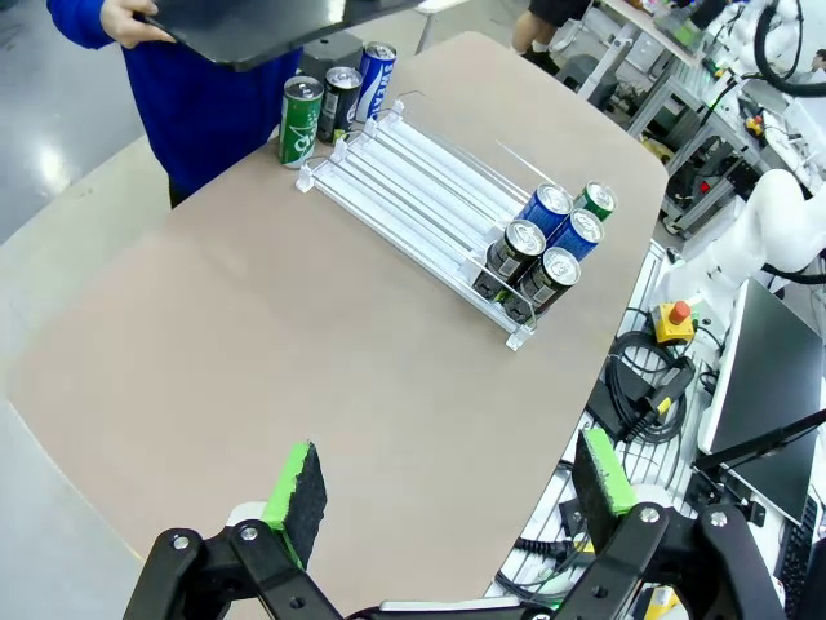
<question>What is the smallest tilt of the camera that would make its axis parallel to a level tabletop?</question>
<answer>58 deg</answer>
